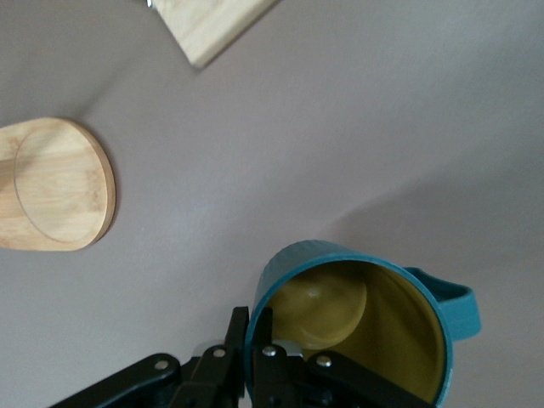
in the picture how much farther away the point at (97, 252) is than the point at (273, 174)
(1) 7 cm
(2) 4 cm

1

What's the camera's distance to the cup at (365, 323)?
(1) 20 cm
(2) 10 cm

1

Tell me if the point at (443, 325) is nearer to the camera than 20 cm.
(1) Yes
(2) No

1

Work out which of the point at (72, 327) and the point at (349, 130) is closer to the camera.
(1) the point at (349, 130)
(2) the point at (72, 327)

1

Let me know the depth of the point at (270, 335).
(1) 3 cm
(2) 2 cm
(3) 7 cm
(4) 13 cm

4

